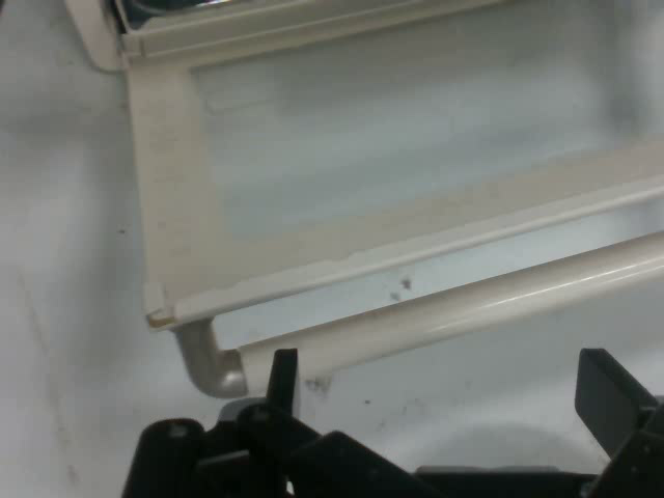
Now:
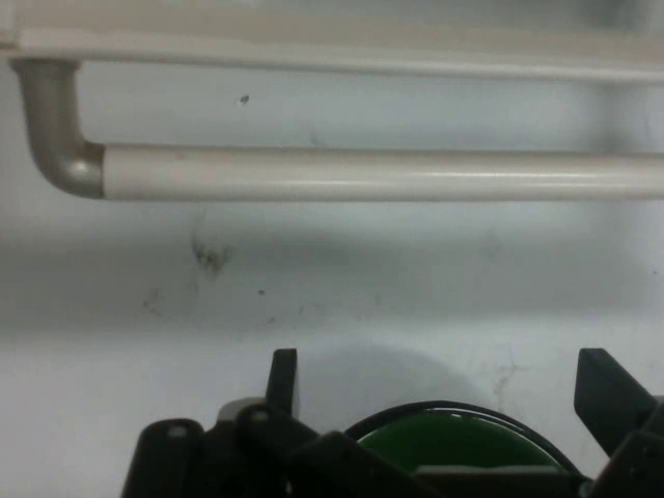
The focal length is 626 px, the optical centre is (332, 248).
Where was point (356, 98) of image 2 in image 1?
[404, 208]
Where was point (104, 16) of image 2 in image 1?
[232, 277]
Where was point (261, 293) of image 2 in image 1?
[367, 402]
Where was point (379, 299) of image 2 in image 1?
[468, 383]
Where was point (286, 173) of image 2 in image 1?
[384, 342]
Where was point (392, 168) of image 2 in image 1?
[466, 315]
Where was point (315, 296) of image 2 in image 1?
[413, 394]
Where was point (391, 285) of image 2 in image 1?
[476, 368]
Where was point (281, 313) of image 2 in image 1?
[388, 416]
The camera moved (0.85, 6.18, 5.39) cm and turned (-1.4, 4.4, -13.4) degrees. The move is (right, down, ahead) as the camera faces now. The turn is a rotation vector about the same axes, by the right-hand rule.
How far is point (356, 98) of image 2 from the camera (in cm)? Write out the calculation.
Same point in image 1: (404, 208)
Lens distortion: small
With the camera's turn undone = (404, 208) rotated by (1.4, -4.4, 13.4) degrees = (365, 205)
Shift in y = 205 - 98 = 107 px
Pixels from centre = 205 - 248 = -43 px
Depth = (focal length × move down - pixels from centre × move ahead) / shift = (626 × 6.18 - (-43) × 5.39) / 107 = (3868.68 - (-231.77)) / 107 = 4100.45 / 107 = 38.3 cm
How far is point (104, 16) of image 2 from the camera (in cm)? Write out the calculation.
Same point in image 1: (232, 277)
Lens distortion: small
With the camera's turn undone = (232, 277) rotated by (1.4, -4.4, 13.4) degrees = (180, 232)
Shift in y = 232 - 16 = 216 px
Pixels from centre = 232 - 248 = -16 px
Depth = (focal length × move down - pixels from centre × move ahead) / shift = (626 × 6.18 - (-16) × 5.39) / 216 = (3868.68 - (-86.24)) / 216 = 3954.92 / 216 = 18.3 cm
